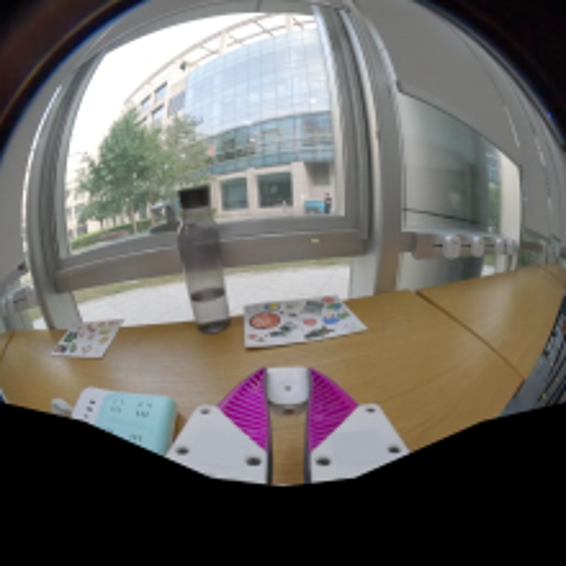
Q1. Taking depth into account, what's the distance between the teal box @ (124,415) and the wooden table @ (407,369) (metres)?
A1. approx 0.368m

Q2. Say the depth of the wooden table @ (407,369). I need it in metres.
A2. About 0.265m.

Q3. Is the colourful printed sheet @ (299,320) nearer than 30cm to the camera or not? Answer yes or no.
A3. No.

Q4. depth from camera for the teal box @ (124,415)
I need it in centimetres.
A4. Approximately 16.7cm.

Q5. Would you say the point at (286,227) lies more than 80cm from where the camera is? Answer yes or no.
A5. No.

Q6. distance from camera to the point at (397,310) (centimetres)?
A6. Its depth is about 42.0cm.

